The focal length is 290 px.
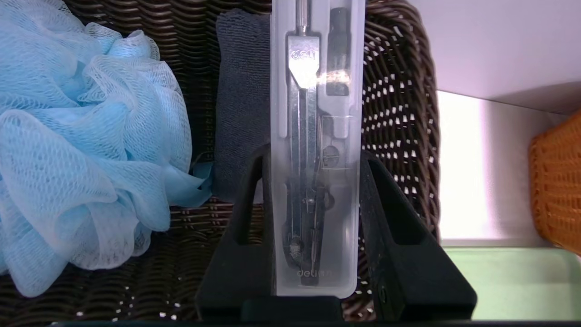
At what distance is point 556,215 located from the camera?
0.312 metres

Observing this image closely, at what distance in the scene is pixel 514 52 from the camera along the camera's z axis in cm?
25.4

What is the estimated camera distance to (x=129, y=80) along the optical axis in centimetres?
12.9

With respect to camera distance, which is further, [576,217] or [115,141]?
[576,217]

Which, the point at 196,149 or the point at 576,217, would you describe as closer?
the point at 196,149

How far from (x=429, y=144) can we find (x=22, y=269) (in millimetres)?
214

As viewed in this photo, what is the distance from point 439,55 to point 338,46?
178mm

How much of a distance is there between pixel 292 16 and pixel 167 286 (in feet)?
0.507

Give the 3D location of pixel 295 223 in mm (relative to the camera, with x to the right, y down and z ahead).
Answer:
(3, 28, 143)

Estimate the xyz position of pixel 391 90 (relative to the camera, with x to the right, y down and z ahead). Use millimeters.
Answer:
(72, -53, 207)

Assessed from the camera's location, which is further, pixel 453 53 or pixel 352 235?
pixel 453 53

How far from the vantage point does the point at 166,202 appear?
15.1 cm

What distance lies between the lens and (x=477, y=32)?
0.754ft

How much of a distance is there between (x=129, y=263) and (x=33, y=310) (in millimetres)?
47

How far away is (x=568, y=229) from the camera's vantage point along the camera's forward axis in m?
0.299

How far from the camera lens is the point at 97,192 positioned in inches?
4.69

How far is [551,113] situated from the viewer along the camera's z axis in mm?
372

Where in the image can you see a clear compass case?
(318, 150)
